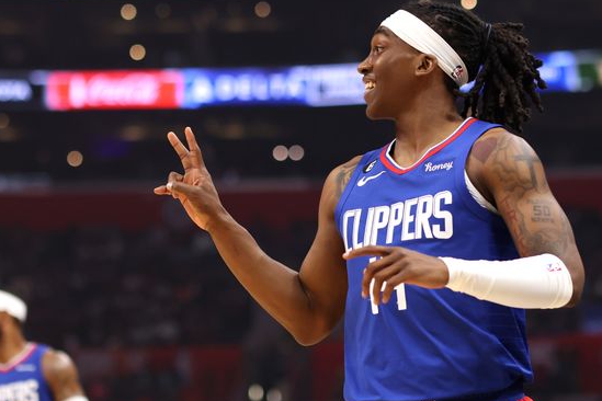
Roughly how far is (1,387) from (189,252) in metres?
40.9

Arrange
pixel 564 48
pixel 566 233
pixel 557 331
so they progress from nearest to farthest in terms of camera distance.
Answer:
pixel 566 233 → pixel 557 331 → pixel 564 48

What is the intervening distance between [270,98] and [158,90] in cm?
293

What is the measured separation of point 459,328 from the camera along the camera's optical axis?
6917 mm

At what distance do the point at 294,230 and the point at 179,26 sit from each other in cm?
1082

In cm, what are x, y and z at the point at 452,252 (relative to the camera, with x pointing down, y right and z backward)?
(15, 43, -700)

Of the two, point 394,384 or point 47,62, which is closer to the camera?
point 394,384

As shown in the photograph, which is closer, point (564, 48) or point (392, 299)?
point (392, 299)

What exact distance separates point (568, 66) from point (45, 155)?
57.5 feet

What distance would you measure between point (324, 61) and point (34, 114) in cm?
836

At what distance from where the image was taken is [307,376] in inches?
1736

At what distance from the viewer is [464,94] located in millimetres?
7958

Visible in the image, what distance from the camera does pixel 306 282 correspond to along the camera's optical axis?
318 inches

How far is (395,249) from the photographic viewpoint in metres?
5.99

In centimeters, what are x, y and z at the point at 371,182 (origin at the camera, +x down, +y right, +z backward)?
(-6, 22, -762)

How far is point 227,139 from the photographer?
63.1m

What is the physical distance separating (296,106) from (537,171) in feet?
171

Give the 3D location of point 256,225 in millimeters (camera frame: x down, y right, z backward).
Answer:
(575, -1048, -56894)

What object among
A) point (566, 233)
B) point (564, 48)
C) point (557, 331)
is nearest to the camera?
point (566, 233)

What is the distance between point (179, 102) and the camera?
57.4 metres

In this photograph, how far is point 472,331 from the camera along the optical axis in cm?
691

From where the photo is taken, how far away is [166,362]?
4676cm
